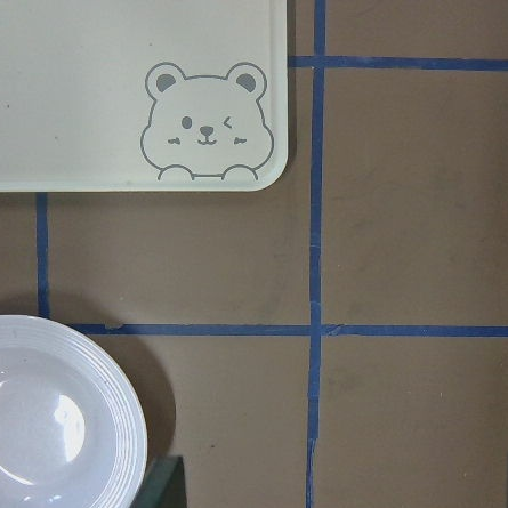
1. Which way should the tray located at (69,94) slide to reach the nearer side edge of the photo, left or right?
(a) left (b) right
a
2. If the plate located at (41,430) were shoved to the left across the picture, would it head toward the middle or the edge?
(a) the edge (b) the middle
a
